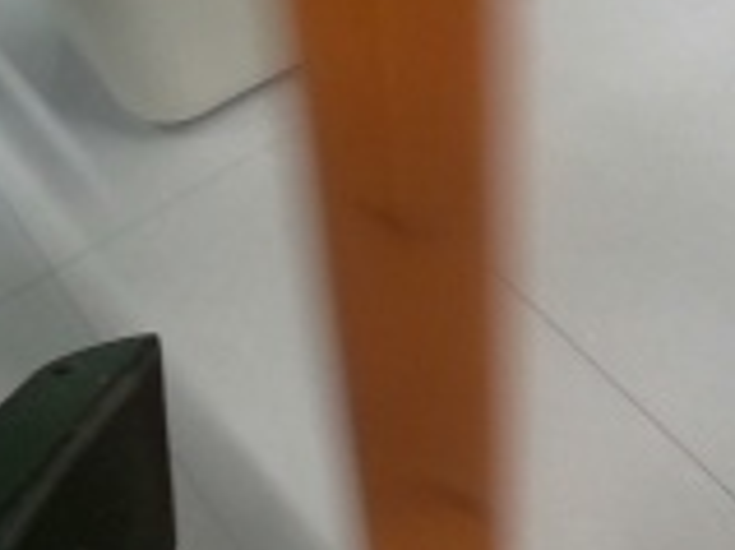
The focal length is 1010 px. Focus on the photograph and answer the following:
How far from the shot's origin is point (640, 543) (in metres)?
0.207

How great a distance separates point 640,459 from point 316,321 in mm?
89

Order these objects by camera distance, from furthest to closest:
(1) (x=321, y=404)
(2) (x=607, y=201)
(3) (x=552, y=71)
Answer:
(3) (x=552, y=71)
(2) (x=607, y=201)
(1) (x=321, y=404)

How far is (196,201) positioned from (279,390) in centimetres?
7.2

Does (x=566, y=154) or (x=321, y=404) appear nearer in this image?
(x=321, y=404)

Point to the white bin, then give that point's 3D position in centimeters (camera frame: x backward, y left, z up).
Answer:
[201, 6], at (-28.4, 4.5, 7.3)

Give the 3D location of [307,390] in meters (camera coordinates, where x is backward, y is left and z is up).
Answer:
(-0.247, 0.014, -0.029)

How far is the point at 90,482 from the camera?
0.263 ft

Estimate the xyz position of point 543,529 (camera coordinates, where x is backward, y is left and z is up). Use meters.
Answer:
(-0.213, -0.038, -0.055)

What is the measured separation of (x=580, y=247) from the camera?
0.259 metres

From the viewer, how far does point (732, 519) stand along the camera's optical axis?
20.7cm

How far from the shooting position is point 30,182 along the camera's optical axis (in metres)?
0.310

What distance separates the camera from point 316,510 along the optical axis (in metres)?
0.226

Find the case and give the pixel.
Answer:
(395, 372)

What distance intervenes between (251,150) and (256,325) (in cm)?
6.4

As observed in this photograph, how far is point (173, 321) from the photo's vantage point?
0.268 meters

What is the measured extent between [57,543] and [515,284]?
0.631ft

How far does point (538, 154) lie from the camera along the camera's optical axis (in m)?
0.281
